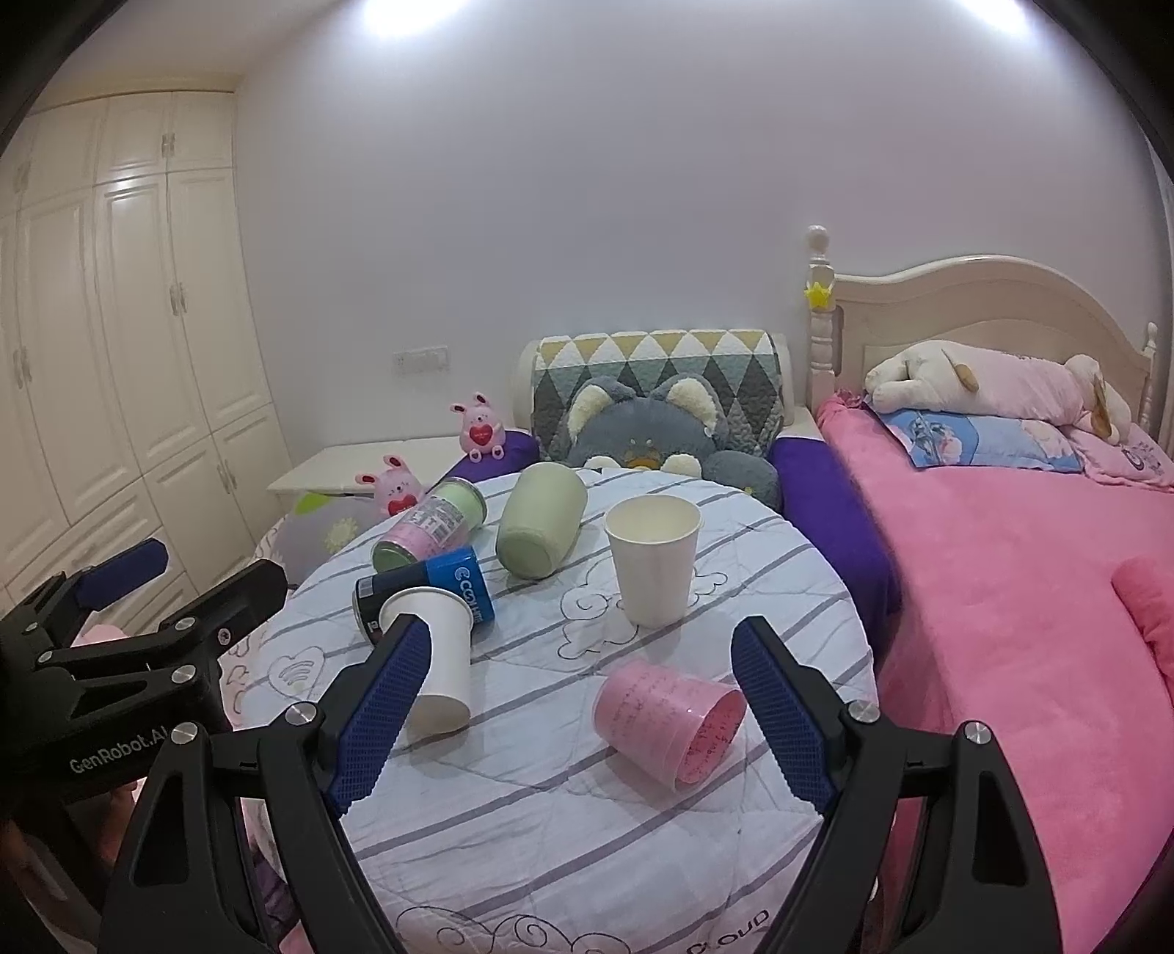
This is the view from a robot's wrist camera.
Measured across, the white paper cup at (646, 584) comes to 2 in.
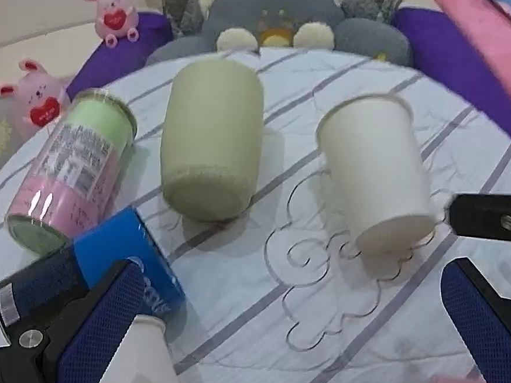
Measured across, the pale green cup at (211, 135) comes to 3 in.
